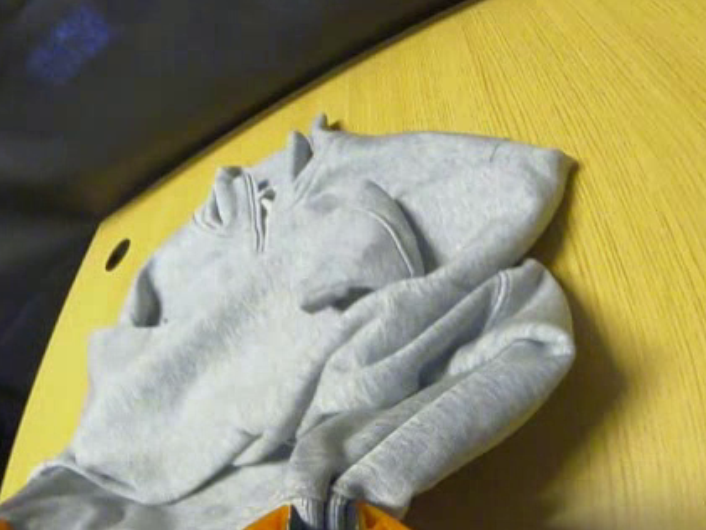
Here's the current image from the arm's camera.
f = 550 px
<question>For this image, is the camera closer to point (72, 126) or not, when compared with point (497, 67)?</question>
<answer>no</answer>
<question>Depth reading at point (462, 269)? In metres, please.</question>
<answer>The depth of point (462, 269) is 0.258m.</answer>
<question>Identify the one closer to the camera: point (299, 272) or point (441, 69).</question>
<answer>Depth-wise, of point (299, 272) and point (441, 69), the nearer is point (299, 272).</answer>
